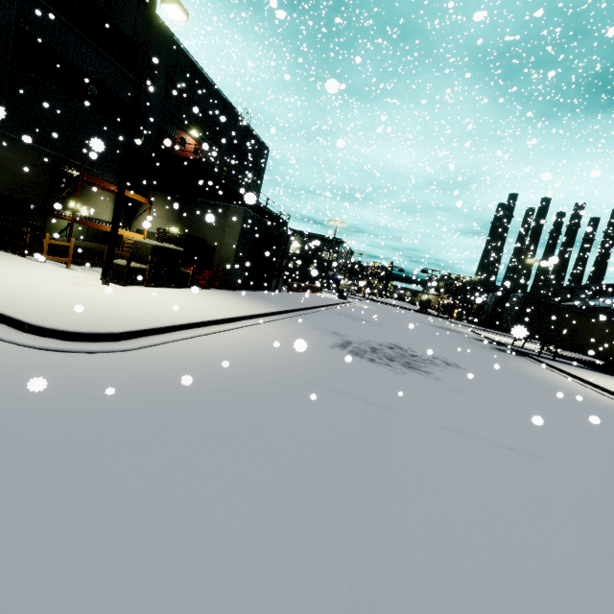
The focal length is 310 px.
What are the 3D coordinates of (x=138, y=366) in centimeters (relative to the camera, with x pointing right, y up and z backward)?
(-289, -103, -527)

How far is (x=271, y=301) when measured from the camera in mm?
17766

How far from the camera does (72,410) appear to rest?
3.62 m

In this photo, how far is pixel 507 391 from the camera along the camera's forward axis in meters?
10.1

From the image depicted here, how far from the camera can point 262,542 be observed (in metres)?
2.48

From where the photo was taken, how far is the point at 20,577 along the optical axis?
1.86 metres

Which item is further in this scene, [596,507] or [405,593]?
[596,507]

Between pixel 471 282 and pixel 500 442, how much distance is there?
275 ft

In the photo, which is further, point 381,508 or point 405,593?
point 381,508

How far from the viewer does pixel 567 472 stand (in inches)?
201

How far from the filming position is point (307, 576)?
7.52 ft

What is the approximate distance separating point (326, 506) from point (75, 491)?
222 centimetres

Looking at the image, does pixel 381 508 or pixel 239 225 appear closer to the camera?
pixel 381 508

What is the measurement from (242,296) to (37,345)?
462 inches

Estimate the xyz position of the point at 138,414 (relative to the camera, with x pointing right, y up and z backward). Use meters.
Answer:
(-2.11, -1.35, -3.84)

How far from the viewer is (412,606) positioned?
7.35ft

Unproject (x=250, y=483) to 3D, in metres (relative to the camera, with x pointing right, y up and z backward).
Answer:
(-0.57, -1.78, -3.11)

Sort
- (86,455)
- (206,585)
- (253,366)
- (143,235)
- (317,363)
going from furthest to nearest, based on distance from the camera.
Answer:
1. (143,235)
2. (317,363)
3. (253,366)
4. (86,455)
5. (206,585)

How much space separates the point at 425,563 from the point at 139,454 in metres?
2.87

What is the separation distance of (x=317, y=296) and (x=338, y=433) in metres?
27.8

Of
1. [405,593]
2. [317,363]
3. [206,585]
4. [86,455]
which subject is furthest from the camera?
[317,363]

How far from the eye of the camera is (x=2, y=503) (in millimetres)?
2299

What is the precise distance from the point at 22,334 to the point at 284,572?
5844mm
